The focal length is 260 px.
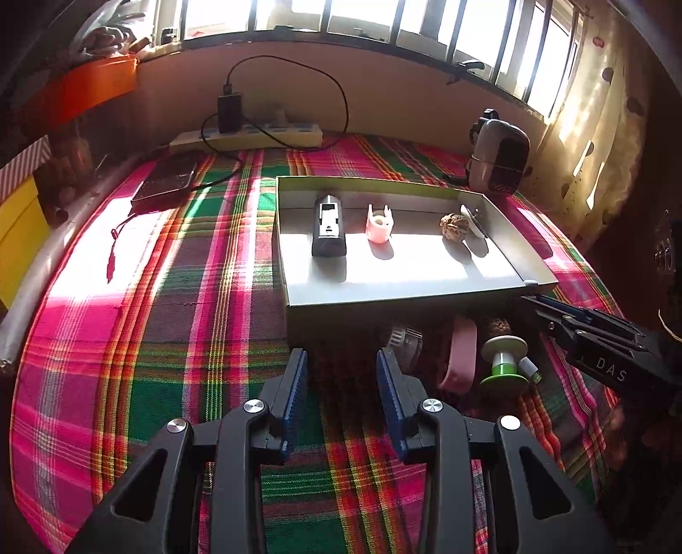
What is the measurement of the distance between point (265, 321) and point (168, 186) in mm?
217

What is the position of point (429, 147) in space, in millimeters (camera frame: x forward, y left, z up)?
(523, -206, 331)

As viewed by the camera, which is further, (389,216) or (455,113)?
(455,113)

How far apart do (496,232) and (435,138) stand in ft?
1.296

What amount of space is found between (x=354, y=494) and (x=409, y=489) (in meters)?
0.029

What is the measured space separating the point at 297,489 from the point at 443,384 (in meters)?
0.096

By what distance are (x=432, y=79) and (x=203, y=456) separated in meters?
0.656

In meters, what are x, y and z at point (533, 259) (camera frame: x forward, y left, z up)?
(0.213, -0.195, 0.030)

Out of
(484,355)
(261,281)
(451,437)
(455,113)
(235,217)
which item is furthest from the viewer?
(455,113)

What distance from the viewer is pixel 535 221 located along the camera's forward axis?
36.4 centimetres

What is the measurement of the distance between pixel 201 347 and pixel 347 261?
124 millimetres

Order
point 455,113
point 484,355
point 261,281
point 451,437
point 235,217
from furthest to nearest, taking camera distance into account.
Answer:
point 455,113
point 235,217
point 261,281
point 484,355
point 451,437

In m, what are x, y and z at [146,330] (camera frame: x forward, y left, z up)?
(0.138, 0.130, -0.028)

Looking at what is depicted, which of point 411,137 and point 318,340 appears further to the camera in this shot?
point 411,137

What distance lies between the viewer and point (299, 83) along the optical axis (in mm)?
388

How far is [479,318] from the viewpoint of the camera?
160mm

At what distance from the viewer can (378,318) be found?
0.494 feet

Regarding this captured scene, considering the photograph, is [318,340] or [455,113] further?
[455,113]

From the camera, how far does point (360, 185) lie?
0.790ft

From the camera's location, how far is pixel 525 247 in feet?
0.729

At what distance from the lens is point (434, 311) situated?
15.9 centimetres

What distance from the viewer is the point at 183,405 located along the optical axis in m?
0.115

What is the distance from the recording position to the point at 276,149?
0.361 metres
